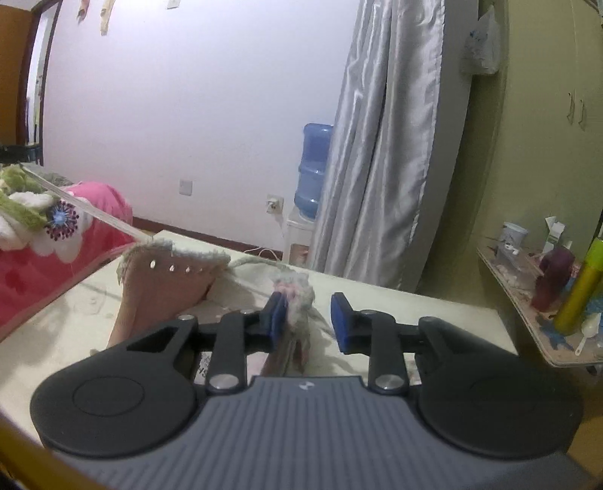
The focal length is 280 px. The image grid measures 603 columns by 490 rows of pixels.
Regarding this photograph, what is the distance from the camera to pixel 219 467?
33mm

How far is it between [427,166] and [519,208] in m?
0.492

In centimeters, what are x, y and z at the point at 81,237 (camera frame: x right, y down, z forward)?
(-63.4, 0.5, 61.0)

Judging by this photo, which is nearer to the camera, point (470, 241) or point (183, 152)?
point (470, 241)

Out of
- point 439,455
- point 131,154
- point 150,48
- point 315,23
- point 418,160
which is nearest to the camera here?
point 439,455

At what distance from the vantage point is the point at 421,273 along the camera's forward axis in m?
1.233

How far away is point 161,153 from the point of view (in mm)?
1424

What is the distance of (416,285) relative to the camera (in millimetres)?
1224

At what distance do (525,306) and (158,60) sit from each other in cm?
193.9

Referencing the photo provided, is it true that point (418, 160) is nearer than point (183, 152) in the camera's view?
Yes

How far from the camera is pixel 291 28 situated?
3.478 ft

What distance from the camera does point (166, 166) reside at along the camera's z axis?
1.450 m

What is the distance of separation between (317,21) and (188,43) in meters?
0.697

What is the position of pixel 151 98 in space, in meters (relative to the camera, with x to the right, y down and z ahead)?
(-0.893, -0.793, 1.304)

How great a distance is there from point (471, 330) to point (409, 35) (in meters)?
0.689

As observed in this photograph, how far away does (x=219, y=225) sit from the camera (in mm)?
1536

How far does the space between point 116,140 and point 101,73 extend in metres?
0.526

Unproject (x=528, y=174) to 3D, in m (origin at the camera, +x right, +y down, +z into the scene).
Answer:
(0.782, -0.216, 0.743)

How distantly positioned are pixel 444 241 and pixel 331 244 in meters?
0.486

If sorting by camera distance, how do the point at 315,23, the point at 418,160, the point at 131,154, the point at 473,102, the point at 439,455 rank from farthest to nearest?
the point at 131,154, the point at 315,23, the point at 473,102, the point at 418,160, the point at 439,455

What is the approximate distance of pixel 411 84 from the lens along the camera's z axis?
1.971 feet

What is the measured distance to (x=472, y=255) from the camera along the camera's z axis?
89.6 cm

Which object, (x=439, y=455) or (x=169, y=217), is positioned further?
(x=169, y=217)
